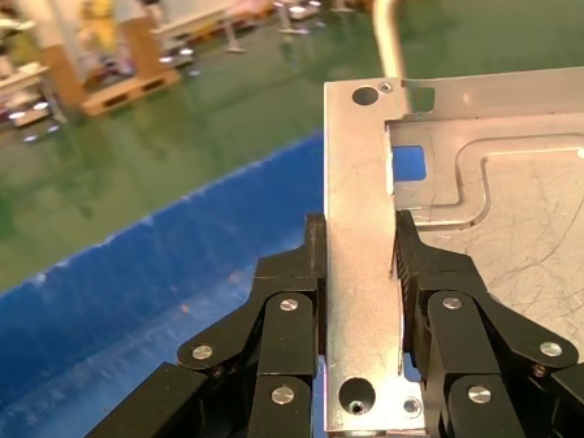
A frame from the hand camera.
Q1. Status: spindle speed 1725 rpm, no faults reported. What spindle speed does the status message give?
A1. 1725 rpm

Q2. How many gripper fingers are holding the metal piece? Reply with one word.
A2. Two

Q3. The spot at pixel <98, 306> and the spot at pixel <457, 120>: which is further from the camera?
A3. That's the spot at pixel <98, 306>.

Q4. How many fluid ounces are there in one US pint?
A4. One US pint contains 16 US fluid ounces.

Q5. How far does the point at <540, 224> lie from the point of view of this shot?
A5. Around 18.4 centimetres.

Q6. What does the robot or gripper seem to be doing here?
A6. Gripping a metal part

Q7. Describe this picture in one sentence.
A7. A black two-fingered gripper holds the edge of a silver sheet-metal part above a blue surface, with a green floor and blurry clutter in the background.

